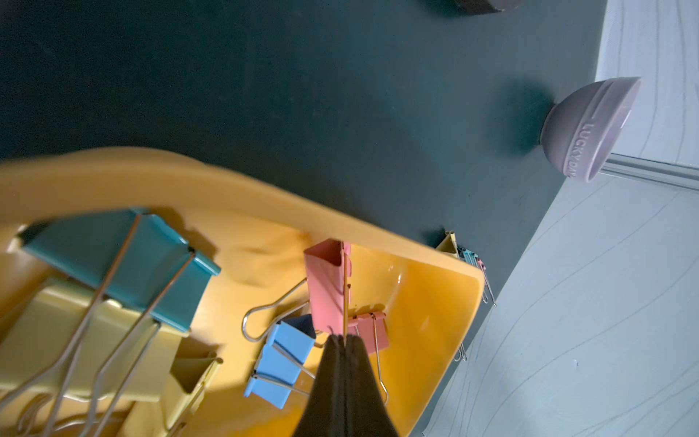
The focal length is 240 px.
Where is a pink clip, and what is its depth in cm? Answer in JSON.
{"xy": [360, 325], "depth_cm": 19.2}
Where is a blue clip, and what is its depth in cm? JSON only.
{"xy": [289, 342], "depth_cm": 14.1}
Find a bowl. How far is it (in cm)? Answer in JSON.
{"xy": [583, 123], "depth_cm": 25.9}
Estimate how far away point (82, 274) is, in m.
0.068
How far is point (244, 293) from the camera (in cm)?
12.5
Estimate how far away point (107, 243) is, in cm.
7.4
